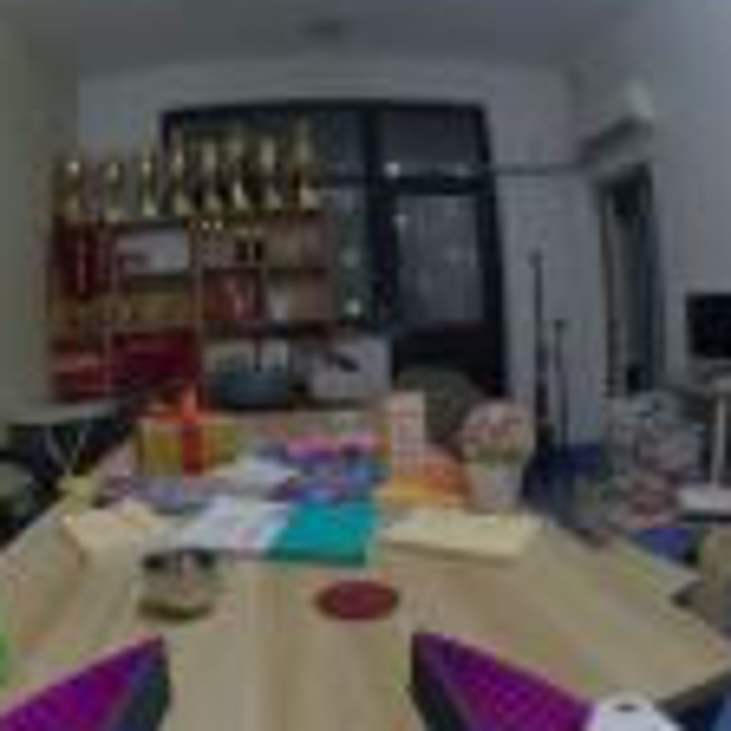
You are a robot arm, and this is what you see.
> How far is the spot at pixel (48, 290) from where the picture was taken? Use feet. Tell me briefly.
That's 10.3 ft.
> Work out how far the spot at pixel (133, 244) is from the camera's viewpoint. Use feet. Tell me briefly.
It's 11.0 ft away.
> Compute the depth of the spot at pixel (218, 316) in camera coordinates. Use feet. Tell me briefly.
Its depth is about 11.2 ft.
> I want to know how far the spot at pixel (172, 479) is from the camera. Use feet. Tell me briefly.
That's 3.3 ft.
> What's the as-the-crow-flies distance from the spot at pixel (133, 244) to the spot at pixel (16, 9)? Use feet. Tell me briefly.
roughly 5.7 ft
